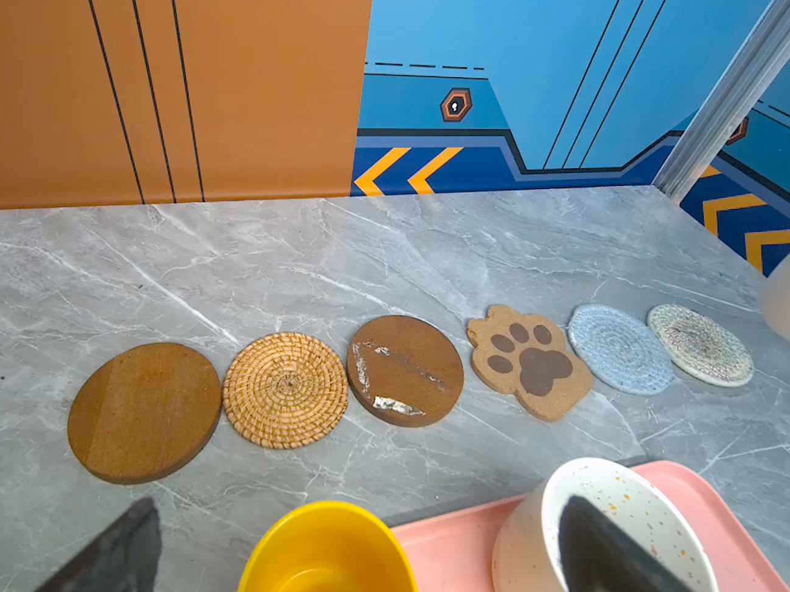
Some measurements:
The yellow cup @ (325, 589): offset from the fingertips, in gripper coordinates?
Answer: left: 2.0 centimeters, down: 19.0 centimeters, forward: 9.3 centimeters
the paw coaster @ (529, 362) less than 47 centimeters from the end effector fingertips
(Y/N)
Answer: Y
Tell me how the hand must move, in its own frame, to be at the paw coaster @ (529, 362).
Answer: right: 17.1 centimeters, down: 15.7 centimeters, forward: 26.9 centimeters
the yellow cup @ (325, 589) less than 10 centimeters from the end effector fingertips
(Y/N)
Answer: N
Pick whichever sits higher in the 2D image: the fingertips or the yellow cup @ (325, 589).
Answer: the fingertips
